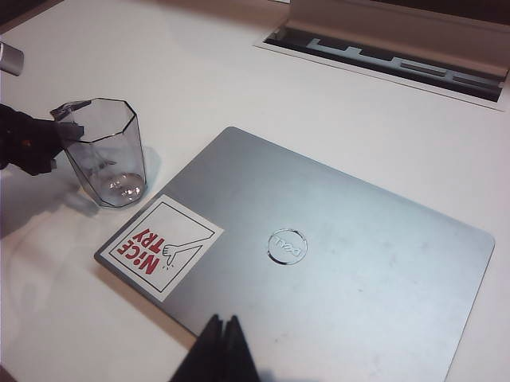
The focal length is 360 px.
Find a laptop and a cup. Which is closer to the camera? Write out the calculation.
Laptop: at (349, 282), depth ≈ 32.8 cm
Cup: at (105, 157), depth ≈ 36.7 cm
Depths: 32.8 < 36.7
Closer to the camera: laptop
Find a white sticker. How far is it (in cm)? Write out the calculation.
Position in the image: (169, 238)
Endpoints: (131, 277), (190, 210)
Size in the image = sqrt((190 - 131)^2 + (277 - 210)^2) = 89 px
Real size ≈ 8.9 cm
Depth = focal length * real size / size in the image = 360 * 8.9 / 89 = 36.0 cm
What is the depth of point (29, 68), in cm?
65.1
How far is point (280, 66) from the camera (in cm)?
58.4
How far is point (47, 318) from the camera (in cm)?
35.3
